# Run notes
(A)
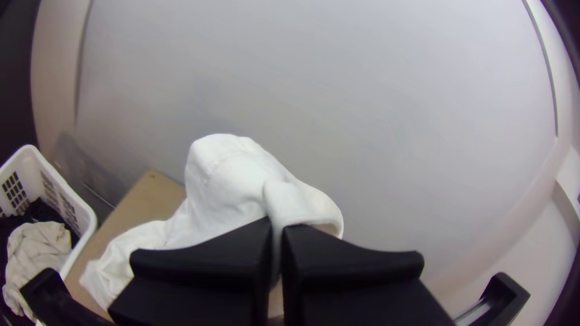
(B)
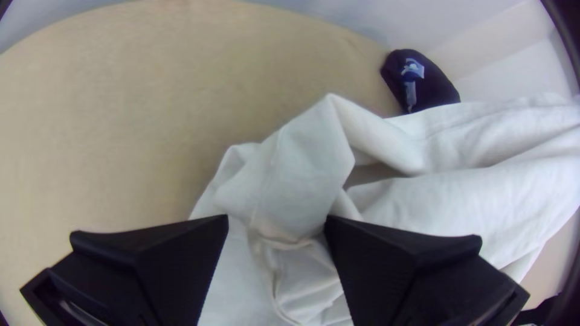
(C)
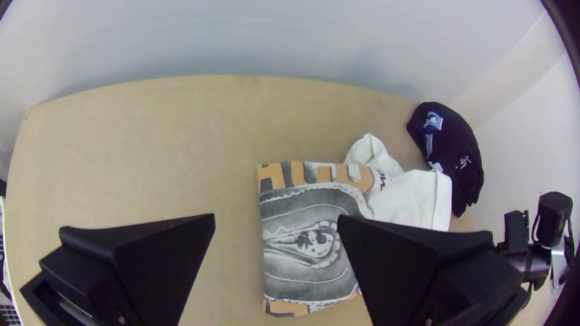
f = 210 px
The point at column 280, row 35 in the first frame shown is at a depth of 34 cm.
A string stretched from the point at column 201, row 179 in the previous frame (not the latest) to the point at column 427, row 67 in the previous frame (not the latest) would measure 46 cm.
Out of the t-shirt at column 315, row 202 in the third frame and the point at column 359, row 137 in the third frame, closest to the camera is the t-shirt at column 315, row 202 in the third frame.
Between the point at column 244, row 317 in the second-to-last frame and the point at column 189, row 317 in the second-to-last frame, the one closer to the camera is the point at column 189, row 317 in the second-to-last frame.
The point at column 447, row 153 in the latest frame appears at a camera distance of 33 cm.
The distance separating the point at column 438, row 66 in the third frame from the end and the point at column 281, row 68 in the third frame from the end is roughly 37 cm.
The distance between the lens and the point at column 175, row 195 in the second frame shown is 15 cm.
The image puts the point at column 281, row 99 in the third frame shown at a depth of 36 cm.
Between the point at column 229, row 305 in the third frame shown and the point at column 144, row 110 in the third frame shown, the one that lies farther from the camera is the point at column 144, row 110 in the third frame shown.
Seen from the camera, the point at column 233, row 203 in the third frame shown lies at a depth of 27 cm.
